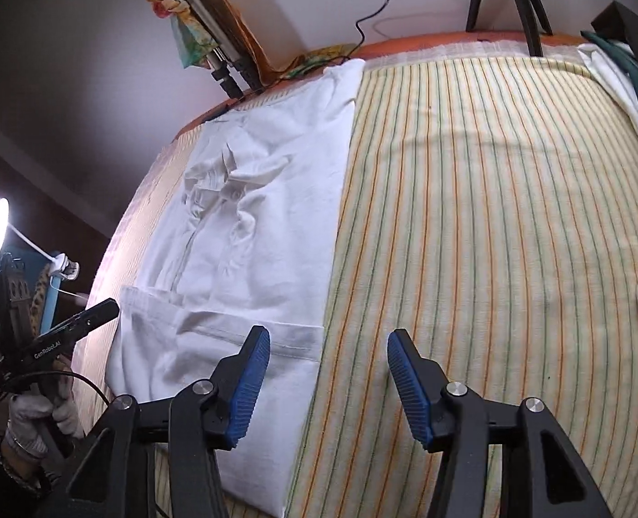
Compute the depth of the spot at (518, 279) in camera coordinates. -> About 10.8 cm.
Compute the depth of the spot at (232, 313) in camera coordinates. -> About 18.2 cm.
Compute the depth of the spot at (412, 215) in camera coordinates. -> About 15.5 cm.
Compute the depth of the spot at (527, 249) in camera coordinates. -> About 11.2 cm.
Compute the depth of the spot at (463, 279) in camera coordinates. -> About 12.2 cm.
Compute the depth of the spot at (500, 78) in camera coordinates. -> About 17.7 cm.
